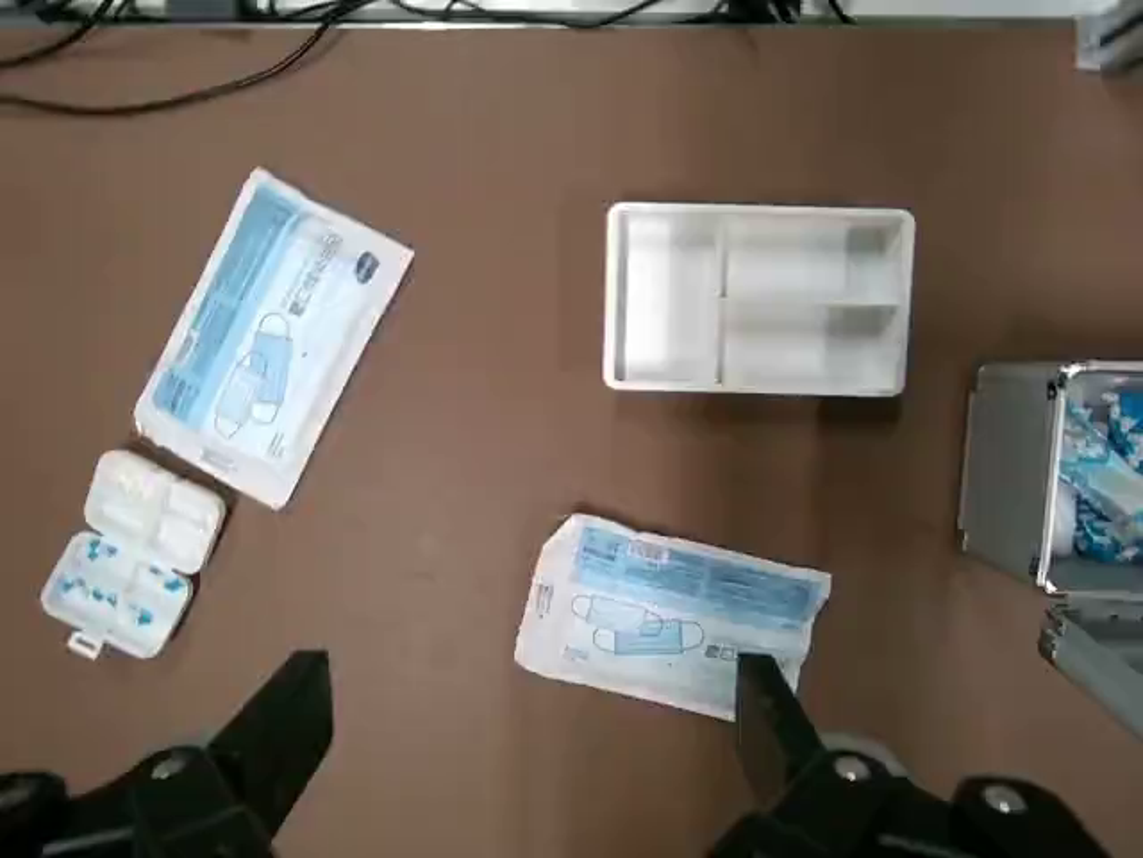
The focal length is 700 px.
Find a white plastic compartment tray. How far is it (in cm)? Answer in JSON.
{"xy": [733, 299], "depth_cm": 56.7}
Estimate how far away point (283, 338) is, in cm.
57.1
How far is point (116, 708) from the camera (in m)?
0.609
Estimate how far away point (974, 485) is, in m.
0.551
